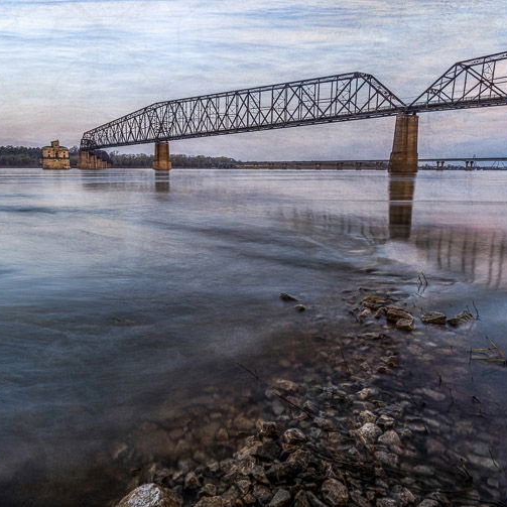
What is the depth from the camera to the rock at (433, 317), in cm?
434.0
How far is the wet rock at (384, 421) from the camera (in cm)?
254.3
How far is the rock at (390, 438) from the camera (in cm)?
239.5
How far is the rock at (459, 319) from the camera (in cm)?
435.9
